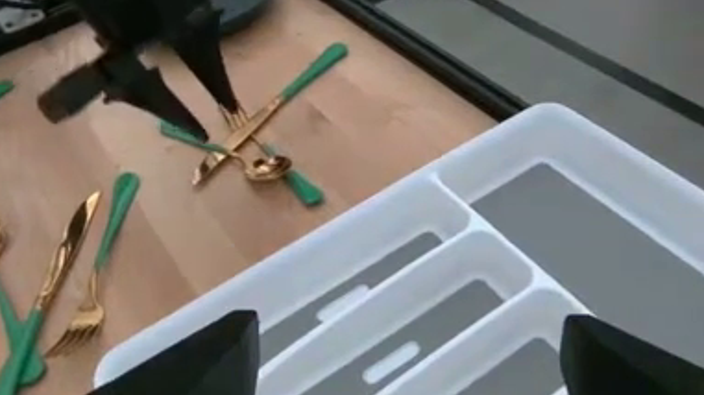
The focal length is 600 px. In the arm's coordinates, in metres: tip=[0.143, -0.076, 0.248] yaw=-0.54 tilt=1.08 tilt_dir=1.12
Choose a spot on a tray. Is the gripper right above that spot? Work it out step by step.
Tray: pixel (503, 263)
Going straight down, the gripper lands: below the picture
Offset right in the picture ≈ 0.050 m
Offset up in the picture ≈ 0.184 m
Picture right, in the arm's axes = (cos(yaw), sin(yaw)) = (cos(-0.54), sin(-0.54)) = (0.858, -0.514)
Picture up, in the arm's axes = (-sin(yaw), cos(yaw)) = (0.514, 0.858)
Move = offset right × picture right + offset up × picture up = 0.050 × (0.858, -0.514) + 0.184 × (0.514, 0.858) = (0.137, 0.132) m
Goal = tip + move = (0.143, -0.076) + (0.137, 0.132) = (0.280, 0.056) m
Length of the move = √(0.137² + 0.132²) = 0.190 m
Lined up (within 0.02 m)? 0.190 ≥ 0.02, so no
